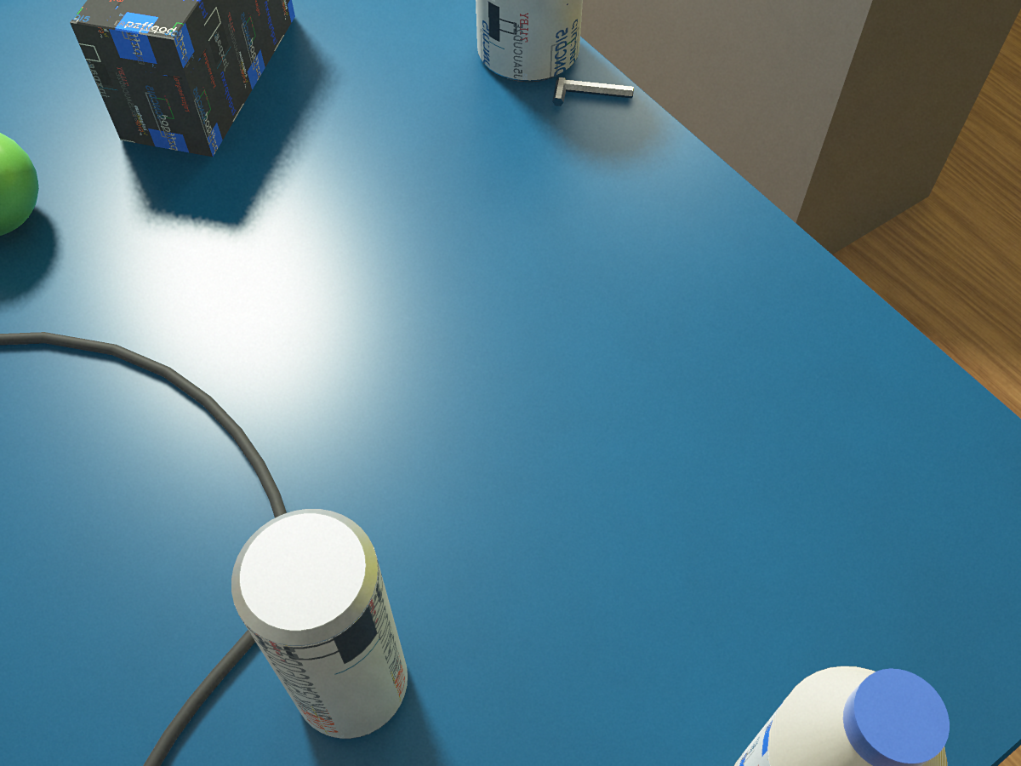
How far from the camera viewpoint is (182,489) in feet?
1.731

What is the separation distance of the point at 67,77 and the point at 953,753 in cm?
69.7

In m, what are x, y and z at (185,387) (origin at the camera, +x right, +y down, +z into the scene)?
(-0.182, 0.003, 0.556)

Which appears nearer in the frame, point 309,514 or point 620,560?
point 309,514

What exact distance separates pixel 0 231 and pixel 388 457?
28.6cm

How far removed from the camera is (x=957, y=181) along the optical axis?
1.815m

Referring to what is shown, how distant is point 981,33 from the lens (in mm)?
1447

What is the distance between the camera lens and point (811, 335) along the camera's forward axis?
0.584 meters

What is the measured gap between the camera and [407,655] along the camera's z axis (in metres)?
0.478

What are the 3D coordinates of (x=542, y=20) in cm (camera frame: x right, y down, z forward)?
(2.1, -24.1, 66.2)

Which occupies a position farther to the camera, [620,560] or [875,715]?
[620,560]

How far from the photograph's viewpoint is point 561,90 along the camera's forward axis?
693 mm

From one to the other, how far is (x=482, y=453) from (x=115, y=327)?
234mm

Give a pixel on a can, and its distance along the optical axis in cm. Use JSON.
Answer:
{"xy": [322, 620], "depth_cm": 34.9}

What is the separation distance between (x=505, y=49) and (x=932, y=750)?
525 mm

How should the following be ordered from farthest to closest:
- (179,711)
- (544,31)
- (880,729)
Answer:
(544,31) > (179,711) > (880,729)

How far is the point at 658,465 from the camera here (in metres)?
0.535

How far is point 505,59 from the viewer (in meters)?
0.692
